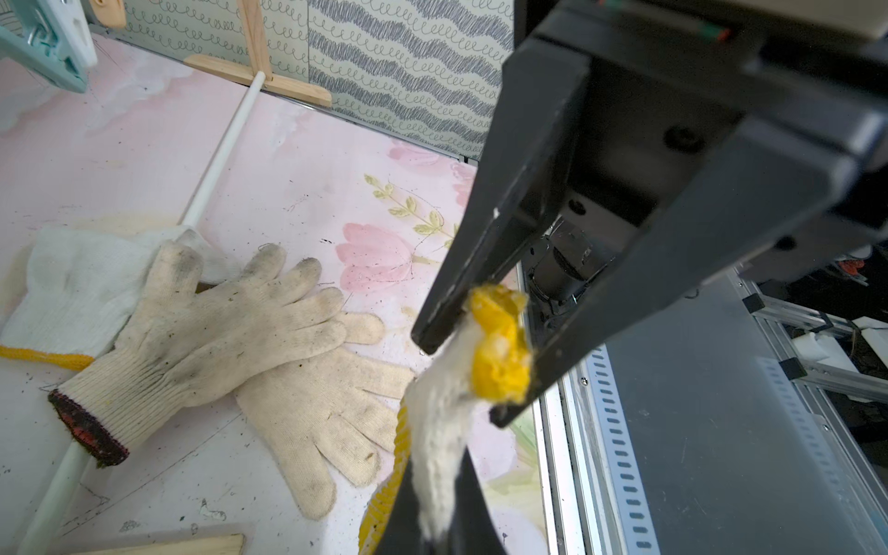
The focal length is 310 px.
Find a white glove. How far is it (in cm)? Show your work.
Pixel: (192, 343)
Opposite edges: (152, 266), (221, 395)
Size in the image = √((221 − 152)² + (395 − 266)²) = 146 px
Physical size ≈ 11.9 cm
Depth = focal length × physical size ÷ size in the image = 310 × 11.9 ÷ 146 = 25.3 cm
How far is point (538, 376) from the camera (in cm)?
7.3
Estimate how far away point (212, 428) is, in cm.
25.9
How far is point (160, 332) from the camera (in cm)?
25.0
